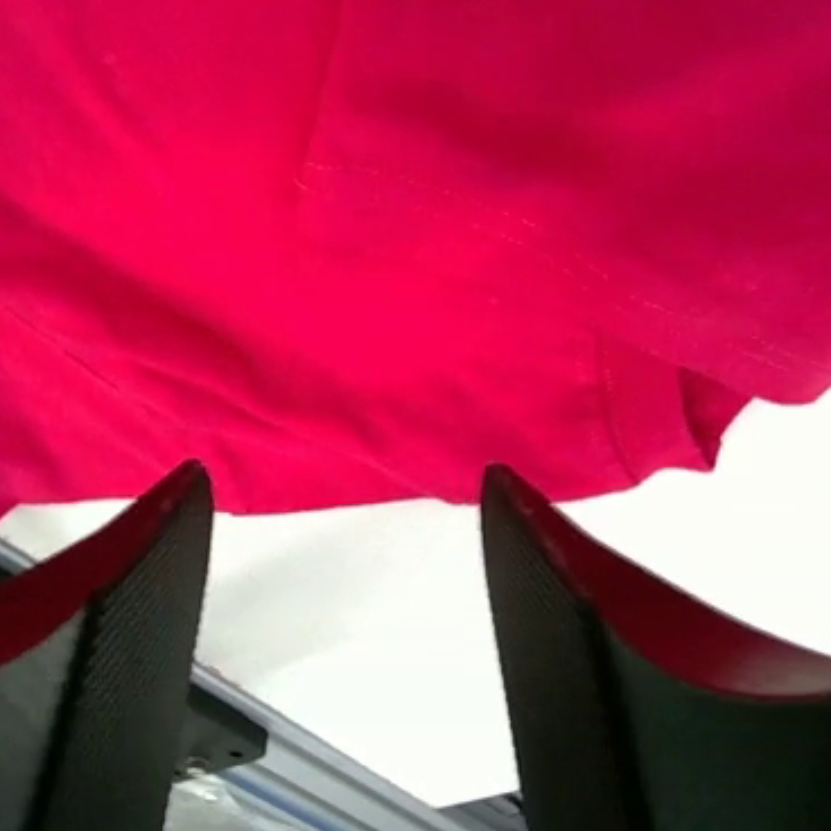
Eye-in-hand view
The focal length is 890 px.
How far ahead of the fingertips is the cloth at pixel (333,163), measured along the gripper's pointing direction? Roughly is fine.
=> Still 8 cm.
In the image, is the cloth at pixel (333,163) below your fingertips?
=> No.
